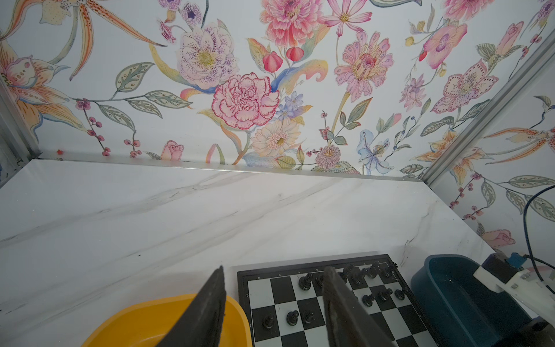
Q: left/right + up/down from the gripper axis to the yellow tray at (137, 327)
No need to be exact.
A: To line the gripper up with the yellow tray at (137, 327) in its own frame, it should move 16 centimeters to the left and 16 centimeters down.
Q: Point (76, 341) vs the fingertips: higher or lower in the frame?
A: Point (76, 341) is lower in the frame.
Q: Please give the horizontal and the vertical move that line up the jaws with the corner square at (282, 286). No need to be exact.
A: Correction is 1 centimeter to the right and 21 centimeters down.
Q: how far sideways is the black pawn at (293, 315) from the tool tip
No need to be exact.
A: Just about 3 centimeters to the right.
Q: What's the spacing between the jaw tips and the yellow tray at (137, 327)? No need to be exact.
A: 24 centimeters away.
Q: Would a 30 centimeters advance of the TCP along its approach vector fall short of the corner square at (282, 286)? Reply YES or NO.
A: NO.
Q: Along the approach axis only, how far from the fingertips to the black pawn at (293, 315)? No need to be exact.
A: It's 9 centimeters.
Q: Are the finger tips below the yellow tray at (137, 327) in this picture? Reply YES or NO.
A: NO.
